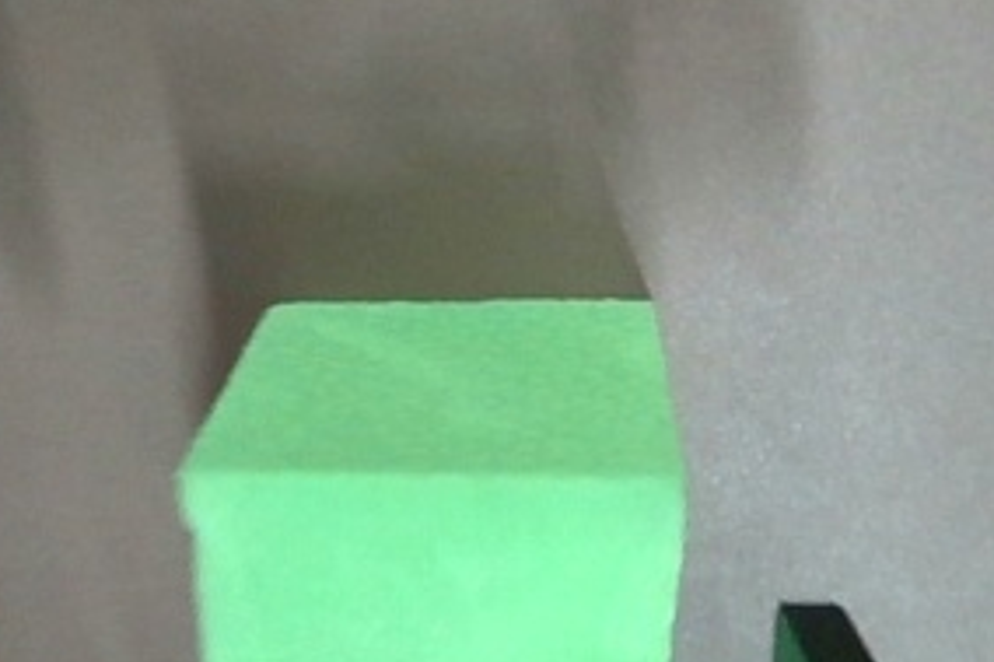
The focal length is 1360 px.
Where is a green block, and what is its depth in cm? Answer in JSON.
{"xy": [432, 492], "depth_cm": 15.2}
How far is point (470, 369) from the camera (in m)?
0.185
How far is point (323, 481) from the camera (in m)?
0.153
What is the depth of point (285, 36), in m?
0.206
